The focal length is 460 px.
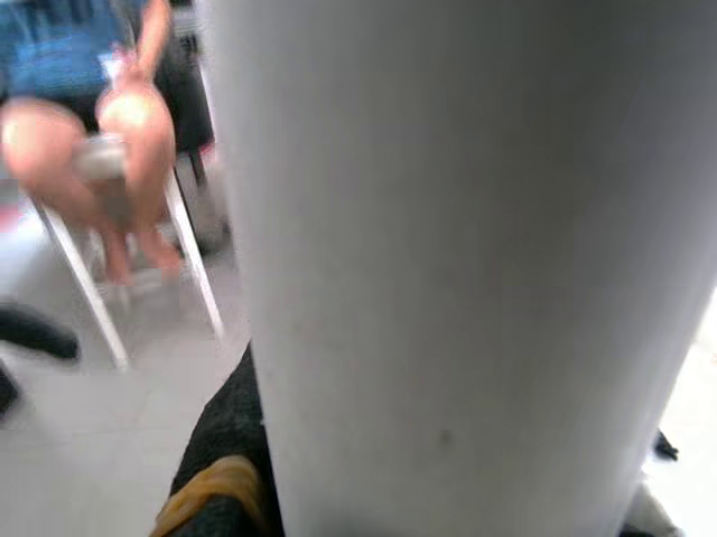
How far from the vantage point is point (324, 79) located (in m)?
0.042

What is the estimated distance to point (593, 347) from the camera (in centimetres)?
4.8

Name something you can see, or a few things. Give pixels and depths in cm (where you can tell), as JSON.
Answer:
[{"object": "leg", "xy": [471, 270], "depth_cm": 4.5}, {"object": "person", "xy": [101, 123]}]

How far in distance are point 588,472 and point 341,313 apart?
38 mm

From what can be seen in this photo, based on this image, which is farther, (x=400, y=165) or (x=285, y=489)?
(x=285, y=489)

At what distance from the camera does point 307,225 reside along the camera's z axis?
0.157 ft

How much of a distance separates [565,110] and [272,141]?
0.028 meters

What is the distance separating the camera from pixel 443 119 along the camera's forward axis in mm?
40

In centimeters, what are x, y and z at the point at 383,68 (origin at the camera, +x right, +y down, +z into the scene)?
(0.2, -1.7, 4.0)

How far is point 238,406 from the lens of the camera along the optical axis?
6.9 cm

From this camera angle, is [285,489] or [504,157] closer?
[504,157]

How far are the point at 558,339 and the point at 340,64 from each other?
3.5 cm

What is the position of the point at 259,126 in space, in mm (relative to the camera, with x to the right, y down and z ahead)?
(-11, -14, 47)

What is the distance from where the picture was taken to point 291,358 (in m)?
0.056

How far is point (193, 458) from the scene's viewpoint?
64 mm

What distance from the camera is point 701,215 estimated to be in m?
0.045

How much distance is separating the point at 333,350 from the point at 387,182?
21mm
